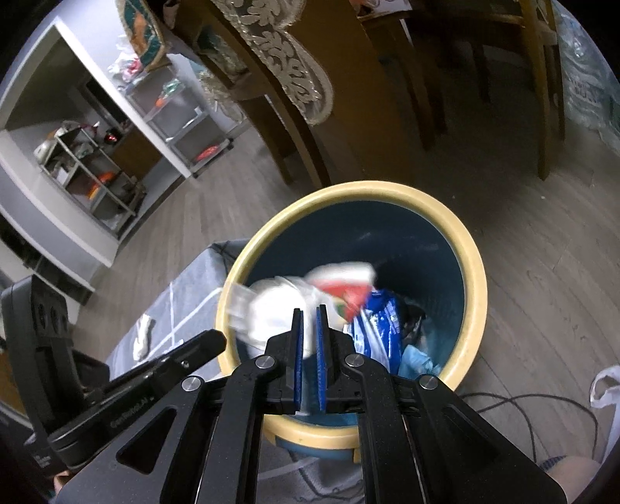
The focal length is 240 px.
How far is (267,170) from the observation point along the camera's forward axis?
965 millimetres

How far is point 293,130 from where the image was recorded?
0.42 m

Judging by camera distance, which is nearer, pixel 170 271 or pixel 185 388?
pixel 185 388

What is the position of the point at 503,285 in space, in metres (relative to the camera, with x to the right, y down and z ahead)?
(0.360, 0.055, 0.338)

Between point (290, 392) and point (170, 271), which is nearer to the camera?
point (290, 392)

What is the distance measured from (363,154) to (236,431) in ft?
1.06

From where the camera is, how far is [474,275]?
14.8 centimetres

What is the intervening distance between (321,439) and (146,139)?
376.2cm

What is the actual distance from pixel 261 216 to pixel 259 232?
531mm

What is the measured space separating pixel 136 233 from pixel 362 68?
2043 millimetres

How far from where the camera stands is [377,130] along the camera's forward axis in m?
0.28

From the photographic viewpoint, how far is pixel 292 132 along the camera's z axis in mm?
430

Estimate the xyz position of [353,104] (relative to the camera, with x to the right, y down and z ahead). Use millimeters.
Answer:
(52, -184, 244)

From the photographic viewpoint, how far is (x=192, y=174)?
1544 mm

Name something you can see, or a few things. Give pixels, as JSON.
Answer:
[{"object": "white-and-red paper cup", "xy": [344, 288]}]

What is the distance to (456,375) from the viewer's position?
12.0 centimetres

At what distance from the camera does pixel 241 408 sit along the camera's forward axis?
56 millimetres

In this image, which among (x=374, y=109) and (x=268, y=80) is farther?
(x=268, y=80)
